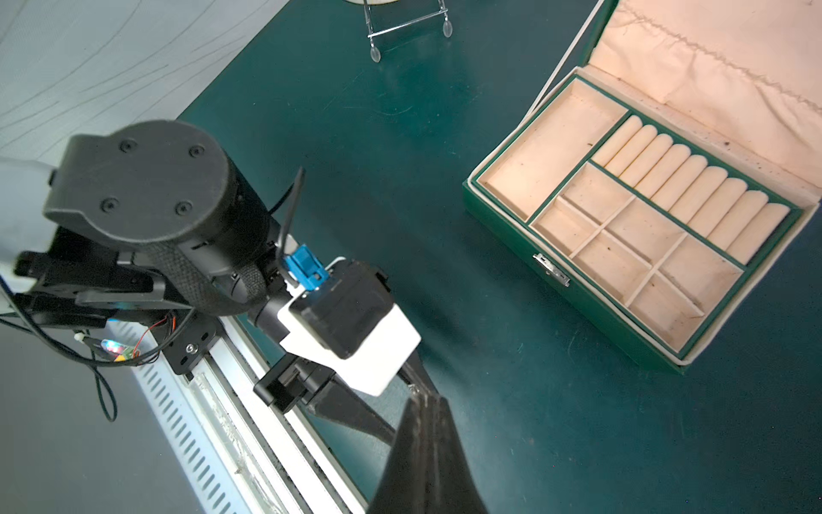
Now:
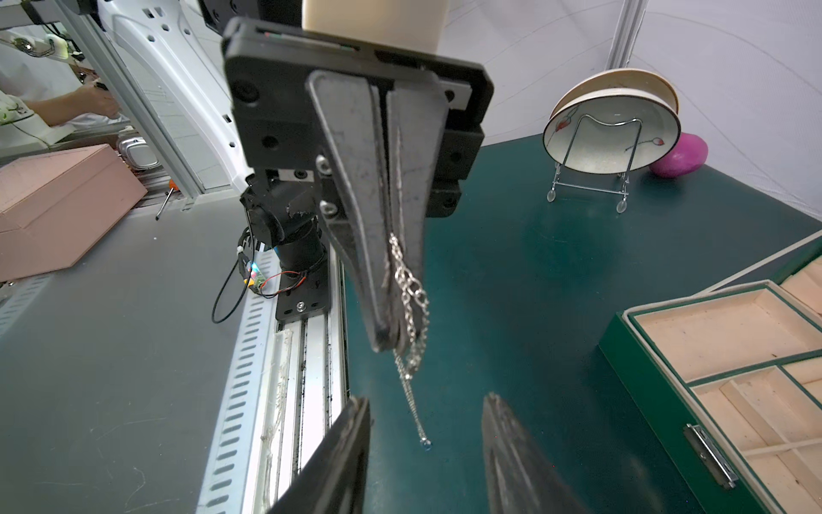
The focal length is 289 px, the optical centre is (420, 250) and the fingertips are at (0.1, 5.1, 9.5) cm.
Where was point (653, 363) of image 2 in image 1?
[501, 218]
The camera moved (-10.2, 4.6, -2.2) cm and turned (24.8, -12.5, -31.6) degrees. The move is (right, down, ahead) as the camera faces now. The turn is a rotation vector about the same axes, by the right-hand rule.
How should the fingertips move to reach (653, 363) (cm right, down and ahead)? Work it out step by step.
Same point in image 1: (501, 218)
Lens distortion: small
Corrected for the turn = (501, 218) rotated by (-24.8, 12.5, 31.6) degrees = (551, 421)
Parallax in x = 551 − 653 = -102 px
Pixels from centre = 551 − 420 = 131 px
Depth = (focal length × move right − pixels from centre × move ahead) ÷ parallax = (289 × (-10.2) − 131 × (-2.2)) ÷ (-102) = (-2947.8 − (-288.2)) ÷ (-102) = -2659.6 ÷ (-102) = 26.1 cm
Right of the camera ≈ 21.0 cm
Down from the camera ≈ 9.6 cm
Offset = (right, down, depth) − fingertips = (21.0, 9.6, 26.1) − (0.1, 5.1, 9.5) = (20.9, 4.5, 16.6) cm
Is that point where the fingertips would close? no
